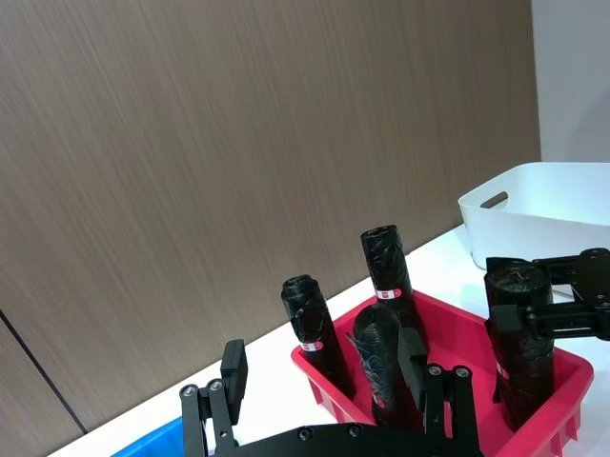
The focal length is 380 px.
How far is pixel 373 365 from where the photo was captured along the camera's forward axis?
0.949 ft

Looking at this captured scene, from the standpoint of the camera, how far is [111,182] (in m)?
0.477

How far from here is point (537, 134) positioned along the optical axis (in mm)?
825

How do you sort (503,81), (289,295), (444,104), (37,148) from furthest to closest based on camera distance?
1. (503,81)
2. (444,104)
3. (37,148)
4. (289,295)

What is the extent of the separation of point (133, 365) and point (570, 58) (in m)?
0.933

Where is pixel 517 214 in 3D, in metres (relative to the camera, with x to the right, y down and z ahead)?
(0.276, -0.012, 0.490)

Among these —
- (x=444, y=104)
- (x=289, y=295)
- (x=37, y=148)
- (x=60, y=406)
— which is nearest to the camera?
(x=289, y=295)

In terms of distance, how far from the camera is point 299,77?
563 millimetres

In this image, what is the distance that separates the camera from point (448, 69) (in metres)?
0.683

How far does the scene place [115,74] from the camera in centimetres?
45.8

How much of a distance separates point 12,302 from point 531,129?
970mm

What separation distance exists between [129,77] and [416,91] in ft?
1.513

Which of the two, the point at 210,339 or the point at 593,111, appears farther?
the point at 593,111

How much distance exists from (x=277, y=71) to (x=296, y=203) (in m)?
0.198

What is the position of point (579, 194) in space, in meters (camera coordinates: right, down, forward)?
(0.437, -0.046, 0.595)

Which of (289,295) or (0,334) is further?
(0,334)

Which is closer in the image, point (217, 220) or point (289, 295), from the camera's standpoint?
point (289, 295)

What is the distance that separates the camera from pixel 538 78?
2.574 feet

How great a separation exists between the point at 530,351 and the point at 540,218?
0.752 ft

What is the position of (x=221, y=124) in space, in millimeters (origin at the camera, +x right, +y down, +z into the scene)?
(-119, -139, 525)

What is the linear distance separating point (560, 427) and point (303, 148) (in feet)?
1.488

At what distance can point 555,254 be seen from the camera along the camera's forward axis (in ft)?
1.536

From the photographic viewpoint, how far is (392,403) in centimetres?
30.1
